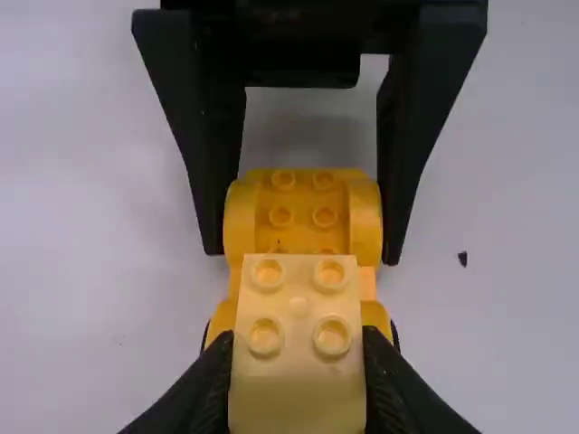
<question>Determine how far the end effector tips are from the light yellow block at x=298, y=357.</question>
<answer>0.4in</answer>
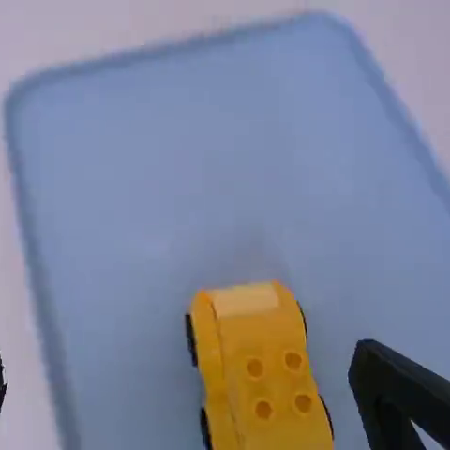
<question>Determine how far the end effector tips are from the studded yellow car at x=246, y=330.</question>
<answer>2.6in</answer>
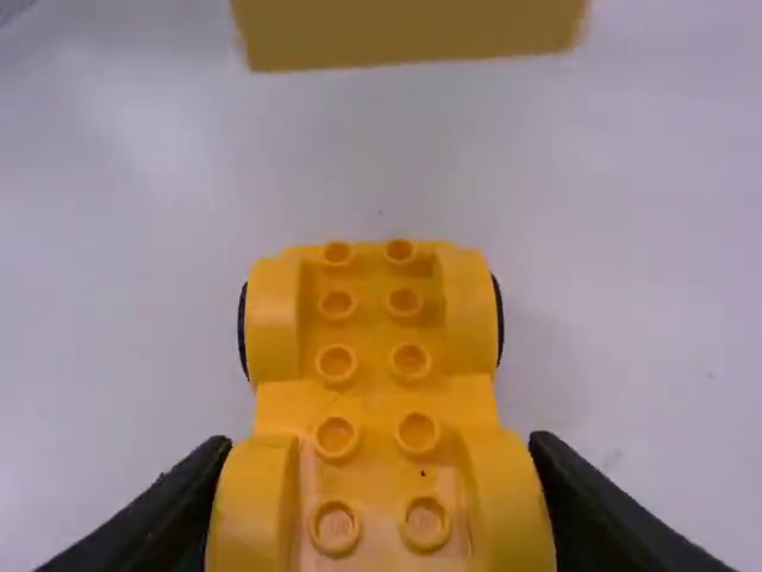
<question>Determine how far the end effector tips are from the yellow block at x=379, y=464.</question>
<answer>0.2in</answer>
